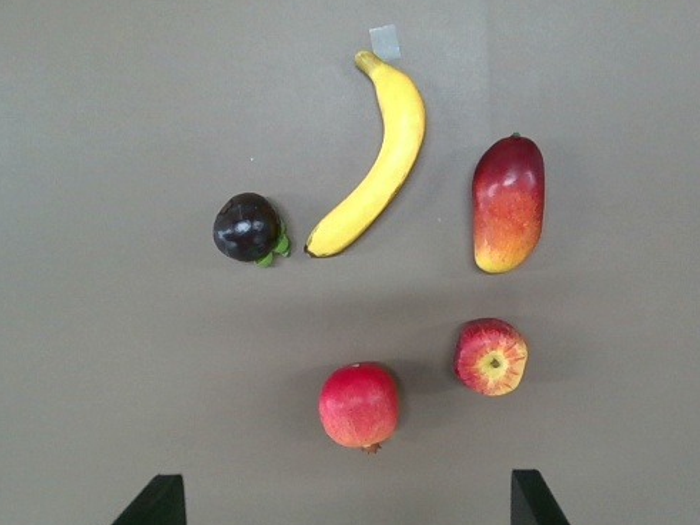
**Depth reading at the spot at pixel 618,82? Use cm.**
48.6 cm

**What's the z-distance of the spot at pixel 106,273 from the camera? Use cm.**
56.7 cm

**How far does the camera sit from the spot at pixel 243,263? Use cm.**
55.1 cm

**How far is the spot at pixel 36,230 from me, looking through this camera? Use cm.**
56.6 cm

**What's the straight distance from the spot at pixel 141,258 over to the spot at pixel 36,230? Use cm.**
10.9 cm

